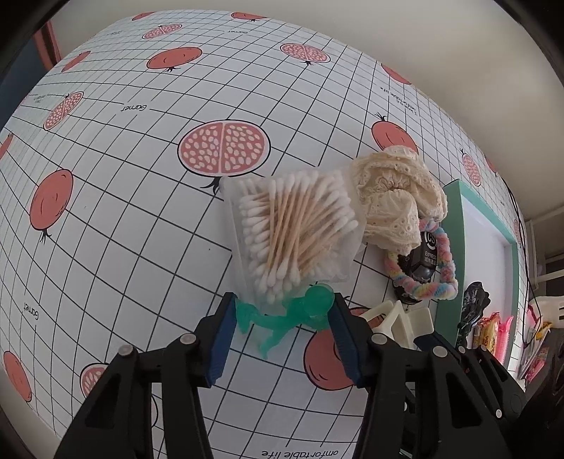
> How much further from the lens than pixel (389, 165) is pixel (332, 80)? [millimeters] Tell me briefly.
Approximately 68 millimeters.
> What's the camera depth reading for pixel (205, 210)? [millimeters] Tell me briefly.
Close to 138 millimeters.
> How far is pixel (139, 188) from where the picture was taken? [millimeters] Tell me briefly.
Estimated at 130 millimeters.
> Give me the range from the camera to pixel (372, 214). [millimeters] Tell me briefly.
Close to 125 millimeters.
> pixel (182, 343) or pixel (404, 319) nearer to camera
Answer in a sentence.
Pixel (182, 343) is closer to the camera.
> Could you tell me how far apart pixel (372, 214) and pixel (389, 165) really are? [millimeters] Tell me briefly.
About 46 millimeters apart.
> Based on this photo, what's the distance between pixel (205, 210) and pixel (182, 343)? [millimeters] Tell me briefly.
About 90 millimeters.
